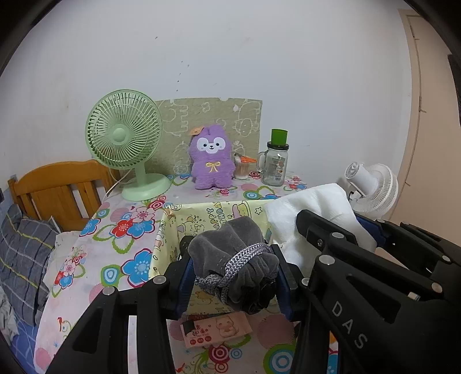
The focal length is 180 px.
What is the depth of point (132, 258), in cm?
29.8
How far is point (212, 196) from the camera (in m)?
0.52
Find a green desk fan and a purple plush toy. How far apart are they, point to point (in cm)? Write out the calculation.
Green desk fan: pixel (126, 138), depth ≈ 35.0 cm
Purple plush toy: pixel (211, 156), depth ≈ 52.7 cm
Offset across the image ≈ 19.1 cm
Depth offset = 52.7 - 35.0 = 17.7 cm
Distance = √(offset across the image² + depth offset²) = √(19.1² + 17.7²) = 26.0 cm
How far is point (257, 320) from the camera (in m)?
0.21
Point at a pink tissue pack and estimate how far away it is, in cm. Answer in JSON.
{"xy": [216, 330], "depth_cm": 18.9}
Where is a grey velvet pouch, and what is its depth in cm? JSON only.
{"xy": [228, 256], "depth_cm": 8.6}
